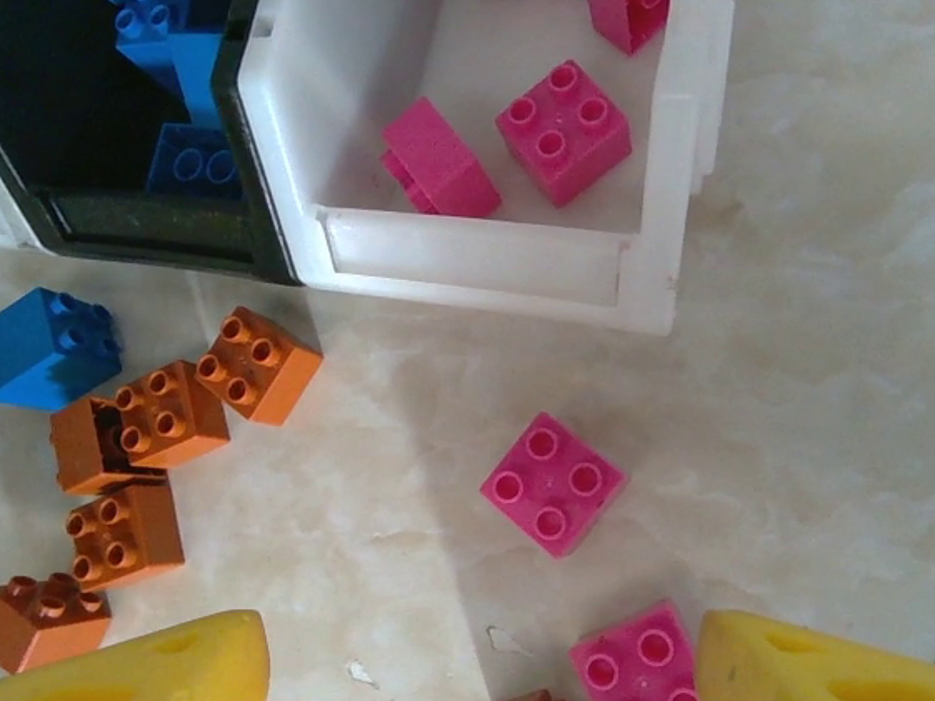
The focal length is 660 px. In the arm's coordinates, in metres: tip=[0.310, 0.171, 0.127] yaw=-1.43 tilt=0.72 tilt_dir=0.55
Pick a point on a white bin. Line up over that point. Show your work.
White bin: pixel (662, 190)
Spot straight below the gripper: (603, 583)
Offset right in the image ≈ 0.027 m
Offset up in the image ≈ 0.095 m
Image right, in the arm's axes = (cos(yaw), sin(yaw)) = (cos(-1.43), sin(-1.43)) = (0.140, -0.990)
Image up, in the arm's axes = (-sin(yaw), cos(yaw)) = (0.990, 0.140)
Move = offset right × image right + offset up × image up = 0.027 × (0.140, -0.990) + 0.095 × (0.990, 0.140) = (0.098, -0.013) m
Goal = tip + move = (0.310, 0.171) + (0.098, -0.013) = (0.408, 0.158) m
Length of the move = √(0.098² + (-0.013)²) = 0.099 m
Lined up before the move (within 0.02 m)? 0.099 ≥ 0.02, so no
